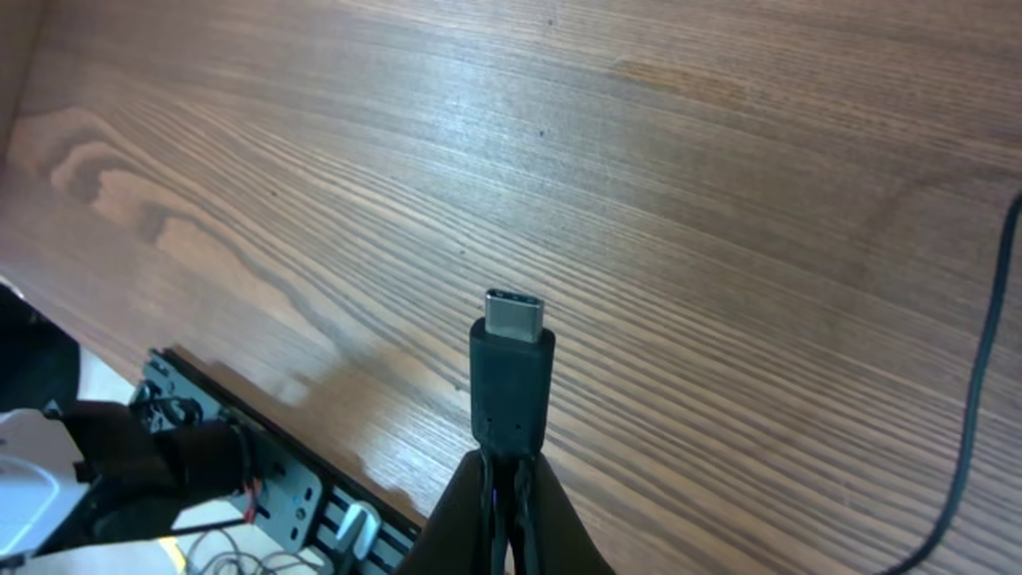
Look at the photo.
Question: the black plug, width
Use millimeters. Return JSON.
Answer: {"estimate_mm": 13}

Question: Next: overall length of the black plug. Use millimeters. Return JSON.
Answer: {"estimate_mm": 28}

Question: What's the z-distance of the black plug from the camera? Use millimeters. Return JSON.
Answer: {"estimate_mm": 83}

